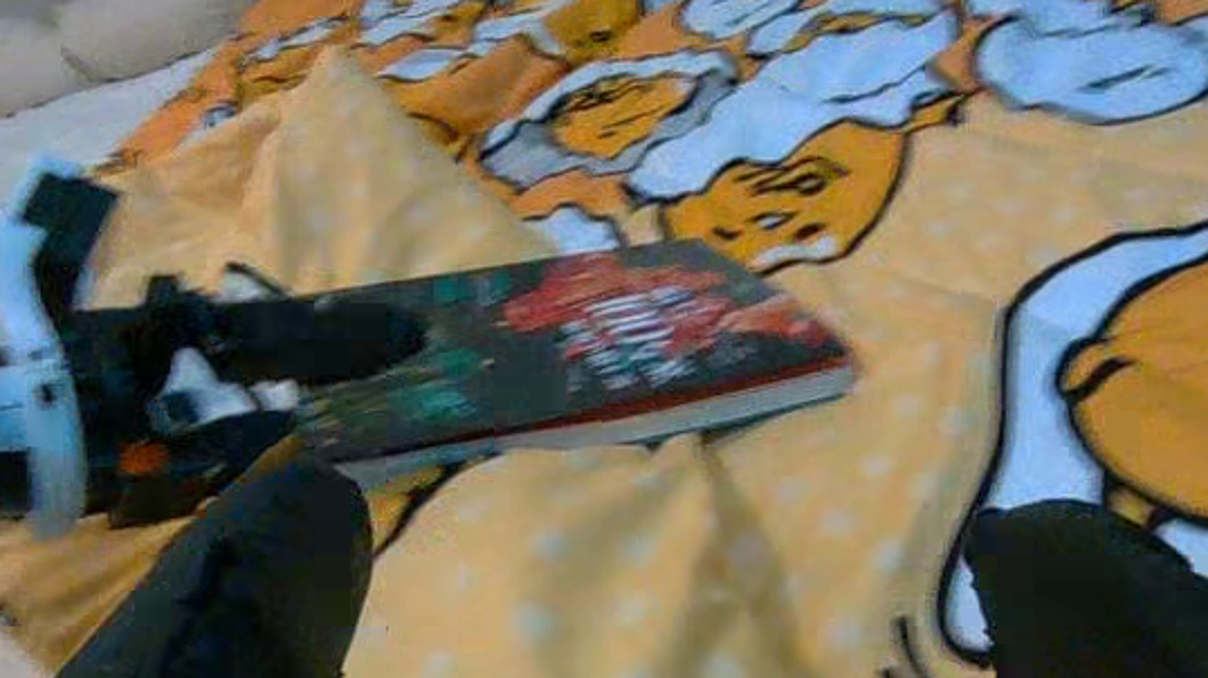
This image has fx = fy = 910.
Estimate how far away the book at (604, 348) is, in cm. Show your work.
Actual size ~ 19.3 cm
Opposite edges: (305, 392), (813, 318)
Size in the image = sqrt((813 - 305)**2 + (392 - 318)**2) = 513 px
Distance = focal length * actual size / size in the image = 910 * 19.3 / 513 = 34.2 cm
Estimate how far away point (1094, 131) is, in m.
0.412
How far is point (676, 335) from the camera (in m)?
0.353
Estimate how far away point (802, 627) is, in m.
0.266
